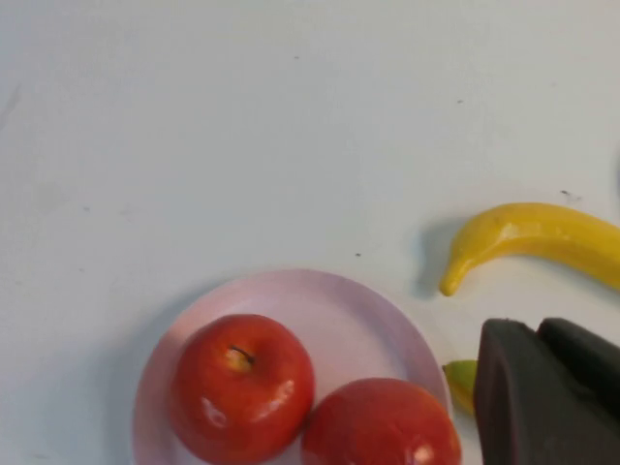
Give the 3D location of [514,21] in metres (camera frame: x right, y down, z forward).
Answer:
(0.205, -0.221, 0.583)

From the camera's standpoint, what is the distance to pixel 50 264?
40.2 cm

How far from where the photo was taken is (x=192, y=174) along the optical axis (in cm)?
45.3

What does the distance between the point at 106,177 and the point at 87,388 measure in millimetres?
164

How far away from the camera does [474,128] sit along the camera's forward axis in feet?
1.65

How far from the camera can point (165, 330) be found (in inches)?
15.06

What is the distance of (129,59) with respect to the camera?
0.52 m

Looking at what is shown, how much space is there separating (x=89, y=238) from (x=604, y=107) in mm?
449

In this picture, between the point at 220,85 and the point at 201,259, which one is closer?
the point at 201,259

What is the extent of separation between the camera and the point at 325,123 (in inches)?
19.37

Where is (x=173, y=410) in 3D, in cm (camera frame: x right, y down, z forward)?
(-6.7, 8.4, 30.0)

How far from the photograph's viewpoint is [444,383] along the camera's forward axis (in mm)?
364

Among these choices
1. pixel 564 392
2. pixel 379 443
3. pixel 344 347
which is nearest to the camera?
pixel 564 392

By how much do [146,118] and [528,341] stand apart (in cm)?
43.2

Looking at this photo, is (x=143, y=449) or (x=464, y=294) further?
(x=464, y=294)

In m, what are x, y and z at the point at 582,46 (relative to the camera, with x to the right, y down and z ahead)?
(0.266, -0.193, 0.572)

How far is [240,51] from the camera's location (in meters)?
0.53

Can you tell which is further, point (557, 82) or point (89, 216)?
point (557, 82)

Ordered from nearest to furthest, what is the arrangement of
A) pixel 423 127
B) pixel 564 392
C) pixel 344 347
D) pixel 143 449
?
1. pixel 564 392
2. pixel 143 449
3. pixel 344 347
4. pixel 423 127

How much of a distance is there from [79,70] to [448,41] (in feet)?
1.09

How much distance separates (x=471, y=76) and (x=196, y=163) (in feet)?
0.86

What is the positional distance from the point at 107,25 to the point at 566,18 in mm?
444

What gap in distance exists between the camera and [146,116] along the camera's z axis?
48.1 centimetres
